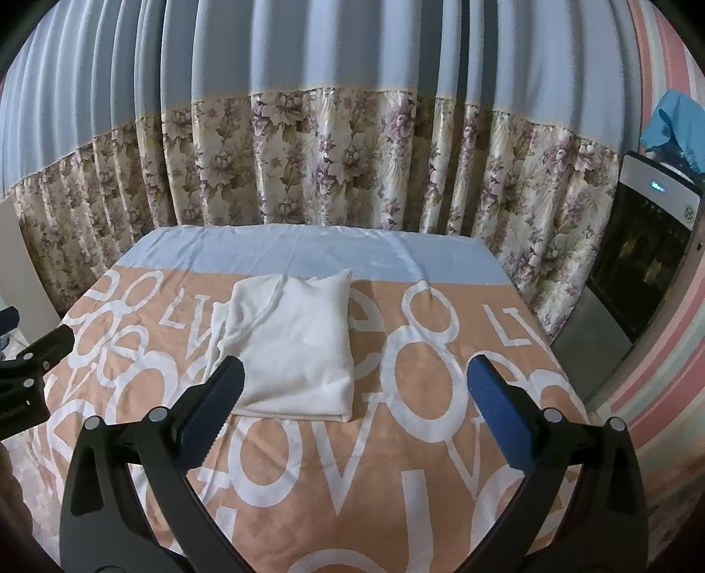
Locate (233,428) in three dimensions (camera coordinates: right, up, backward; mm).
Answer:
(-144, -176, -269)

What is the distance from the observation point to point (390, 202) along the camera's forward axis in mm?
822

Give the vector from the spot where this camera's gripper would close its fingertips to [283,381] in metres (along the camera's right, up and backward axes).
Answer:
(-0.084, -0.083, -0.172)

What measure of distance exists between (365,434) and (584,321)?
96.2 centimetres

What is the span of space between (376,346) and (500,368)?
0.198 m

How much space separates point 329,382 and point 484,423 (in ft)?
0.675

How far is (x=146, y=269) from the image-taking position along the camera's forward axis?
0.529 metres

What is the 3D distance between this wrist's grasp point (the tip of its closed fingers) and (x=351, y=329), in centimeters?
30.2

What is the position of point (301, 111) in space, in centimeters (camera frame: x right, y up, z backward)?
(-17.1, 56.1, -75.9)

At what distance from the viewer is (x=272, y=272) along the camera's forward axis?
0.545 metres

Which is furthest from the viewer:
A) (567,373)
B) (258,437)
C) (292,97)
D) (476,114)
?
(567,373)

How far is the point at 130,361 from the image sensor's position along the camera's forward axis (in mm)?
317

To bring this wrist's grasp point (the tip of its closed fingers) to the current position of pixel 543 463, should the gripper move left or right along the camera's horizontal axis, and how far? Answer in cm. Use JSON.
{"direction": "right", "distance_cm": 4.8}

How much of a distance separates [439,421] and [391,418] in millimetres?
60

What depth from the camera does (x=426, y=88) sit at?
653 mm

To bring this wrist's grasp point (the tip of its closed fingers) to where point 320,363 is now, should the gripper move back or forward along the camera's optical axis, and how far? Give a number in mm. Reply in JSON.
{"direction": "forward", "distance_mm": 192}

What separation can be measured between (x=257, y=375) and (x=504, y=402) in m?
0.288

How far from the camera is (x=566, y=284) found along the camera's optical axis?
751 millimetres

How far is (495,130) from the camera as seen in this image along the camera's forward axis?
65.8cm

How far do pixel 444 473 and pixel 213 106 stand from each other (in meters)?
1.043

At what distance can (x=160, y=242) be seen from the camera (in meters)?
0.630

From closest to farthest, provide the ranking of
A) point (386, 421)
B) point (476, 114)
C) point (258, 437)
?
point (258, 437) < point (386, 421) < point (476, 114)

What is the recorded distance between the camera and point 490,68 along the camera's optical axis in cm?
56.2

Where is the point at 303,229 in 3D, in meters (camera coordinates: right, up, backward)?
(-0.132, 0.140, -0.714)

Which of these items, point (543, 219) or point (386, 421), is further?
point (543, 219)

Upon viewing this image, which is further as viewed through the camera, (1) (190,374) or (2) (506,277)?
(2) (506,277)

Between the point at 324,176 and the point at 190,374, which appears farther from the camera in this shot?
the point at 324,176
